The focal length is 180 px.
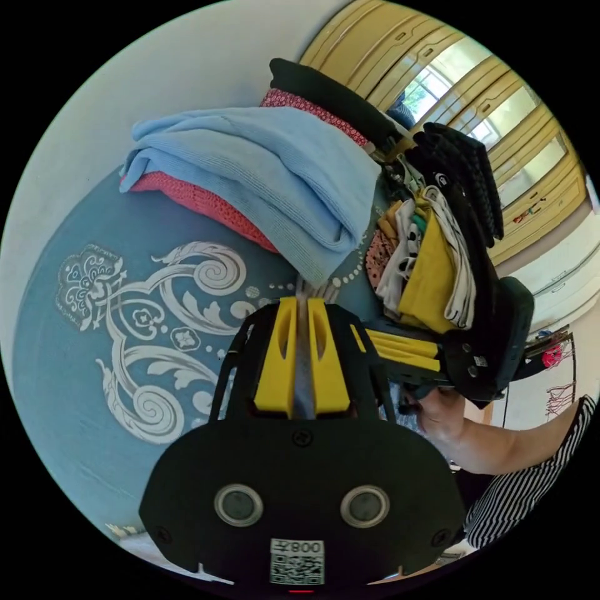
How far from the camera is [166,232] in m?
0.116
